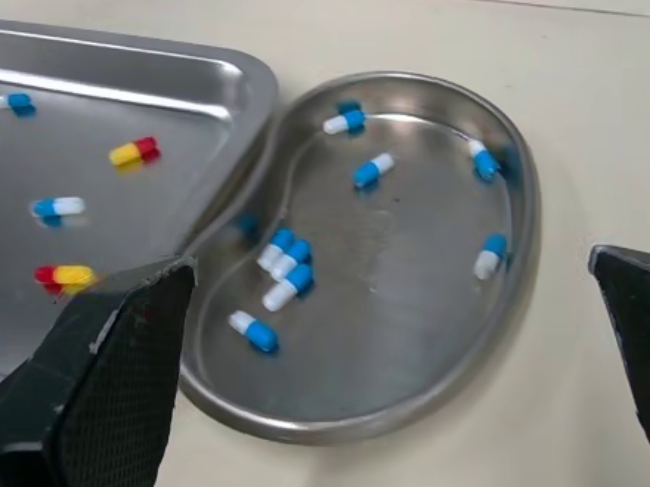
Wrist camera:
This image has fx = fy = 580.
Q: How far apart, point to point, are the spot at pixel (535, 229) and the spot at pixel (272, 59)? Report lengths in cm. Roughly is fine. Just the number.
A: 19
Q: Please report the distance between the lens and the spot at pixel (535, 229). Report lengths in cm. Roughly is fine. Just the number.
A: 20
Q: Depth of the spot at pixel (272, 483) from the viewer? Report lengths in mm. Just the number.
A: 173
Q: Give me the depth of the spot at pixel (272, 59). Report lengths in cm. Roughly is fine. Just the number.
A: 32
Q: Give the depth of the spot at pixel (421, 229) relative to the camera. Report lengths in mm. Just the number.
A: 233
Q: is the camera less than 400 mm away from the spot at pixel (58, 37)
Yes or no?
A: yes
